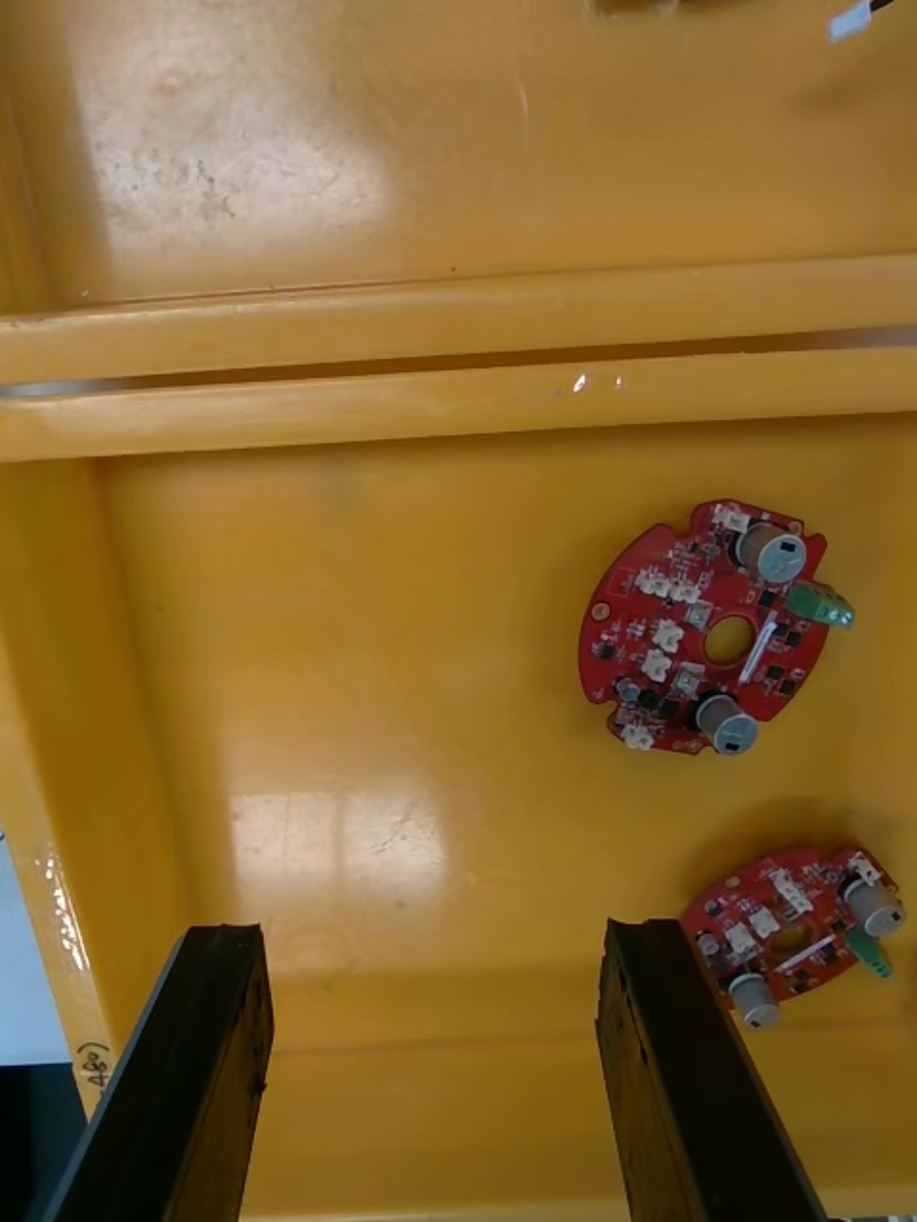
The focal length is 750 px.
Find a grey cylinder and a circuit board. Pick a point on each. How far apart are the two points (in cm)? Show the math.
Grey cylinder: at (772, 554), depth ~ 22.9 cm
Circuit board: at (644, 634), depth ~ 25.0 cm
Offset across the image ~ 4.2 cm
Depth offset = 25.0 - 22.9 = 2.1 cm
Straight-line distance = sqrt(offset across the image**2 + depth offset**2) = sqrt(4.2**2 + 2.1**2) = 4.7 cm
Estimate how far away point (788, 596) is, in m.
0.251
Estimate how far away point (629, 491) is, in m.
0.247
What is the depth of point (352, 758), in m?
0.281
